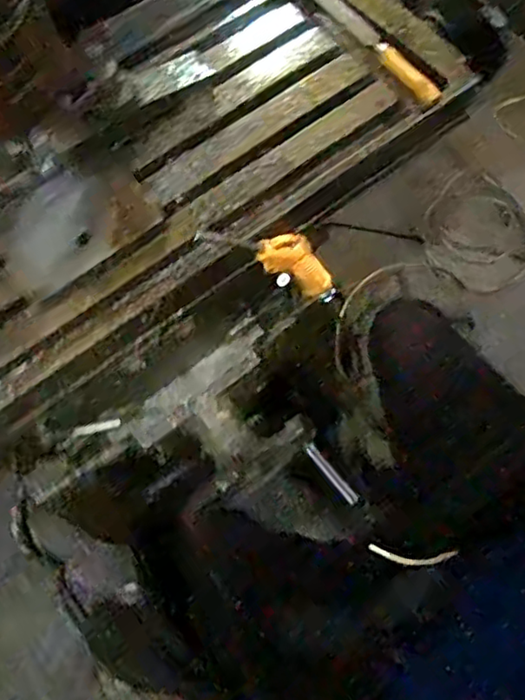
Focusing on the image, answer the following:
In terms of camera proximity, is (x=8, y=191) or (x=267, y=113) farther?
(x=267, y=113)

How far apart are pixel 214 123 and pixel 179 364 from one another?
0.255 metres

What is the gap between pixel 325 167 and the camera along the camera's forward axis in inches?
22.87

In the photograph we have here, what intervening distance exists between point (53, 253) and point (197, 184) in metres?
0.143

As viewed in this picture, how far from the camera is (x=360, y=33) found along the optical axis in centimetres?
59.9

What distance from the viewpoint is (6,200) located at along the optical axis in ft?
1.722

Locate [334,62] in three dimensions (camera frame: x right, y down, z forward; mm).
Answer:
(73, -290, 593)

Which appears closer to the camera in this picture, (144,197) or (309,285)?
(144,197)

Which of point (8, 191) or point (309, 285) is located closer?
point (8, 191)

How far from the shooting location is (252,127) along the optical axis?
0.581 m

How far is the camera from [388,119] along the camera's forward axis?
0.576 m

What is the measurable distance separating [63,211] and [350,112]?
28.2cm

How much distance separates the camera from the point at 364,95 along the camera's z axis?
1.855 feet

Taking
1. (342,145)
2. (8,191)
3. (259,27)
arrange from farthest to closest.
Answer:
(259,27), (342,145), (8,191)

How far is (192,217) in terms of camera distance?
0.546 meters

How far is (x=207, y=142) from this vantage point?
22.49 inches

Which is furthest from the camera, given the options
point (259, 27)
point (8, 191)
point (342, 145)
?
point (259, 27)

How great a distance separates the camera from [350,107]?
0.567m

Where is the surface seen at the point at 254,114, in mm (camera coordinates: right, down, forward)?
(-8, -233, 586)

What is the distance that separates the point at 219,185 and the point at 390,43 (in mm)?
224

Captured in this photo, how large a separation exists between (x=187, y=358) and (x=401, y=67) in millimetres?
369

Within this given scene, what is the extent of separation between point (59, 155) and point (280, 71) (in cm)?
24.0

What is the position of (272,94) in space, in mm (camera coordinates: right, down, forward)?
(10, -256, 594)
